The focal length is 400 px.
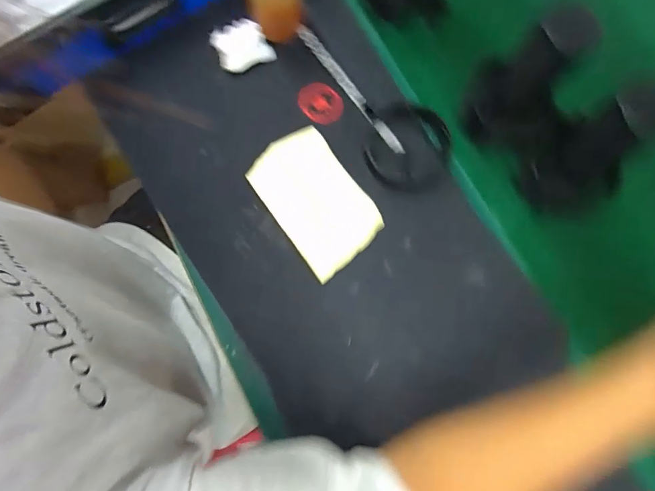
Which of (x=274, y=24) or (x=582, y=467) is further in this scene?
(x=274, y=24)

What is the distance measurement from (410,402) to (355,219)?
20.7cm

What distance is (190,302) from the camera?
1.920 feet

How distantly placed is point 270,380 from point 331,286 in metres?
0.122

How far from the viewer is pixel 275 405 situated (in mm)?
424

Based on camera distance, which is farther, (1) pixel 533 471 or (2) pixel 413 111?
(2) pixel 413 111

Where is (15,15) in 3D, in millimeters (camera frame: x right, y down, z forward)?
(-355, -261, 456)

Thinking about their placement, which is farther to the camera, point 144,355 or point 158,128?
point 158,128

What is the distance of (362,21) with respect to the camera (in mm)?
557

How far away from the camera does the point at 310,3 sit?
0.558m

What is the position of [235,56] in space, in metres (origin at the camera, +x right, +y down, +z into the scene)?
(-0.120, -0.249, 0.525)

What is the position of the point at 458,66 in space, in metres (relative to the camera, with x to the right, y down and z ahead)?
(0.174, -0.238, 0.530)

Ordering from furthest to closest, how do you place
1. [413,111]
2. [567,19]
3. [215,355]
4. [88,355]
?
[215,355] > [413,111] > [567,19] > [88,355]

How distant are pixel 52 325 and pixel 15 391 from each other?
0.193 ft

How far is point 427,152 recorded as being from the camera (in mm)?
481

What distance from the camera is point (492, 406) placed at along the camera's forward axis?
29.7cm

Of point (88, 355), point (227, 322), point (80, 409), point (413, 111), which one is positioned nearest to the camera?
point (80, 409)

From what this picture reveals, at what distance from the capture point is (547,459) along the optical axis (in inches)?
10.90

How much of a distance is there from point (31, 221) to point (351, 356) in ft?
1.065

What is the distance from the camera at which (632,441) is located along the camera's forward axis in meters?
0.277

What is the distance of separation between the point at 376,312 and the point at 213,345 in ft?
0.869

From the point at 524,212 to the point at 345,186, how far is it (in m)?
0.254

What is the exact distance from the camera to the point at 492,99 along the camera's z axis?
0.474 m
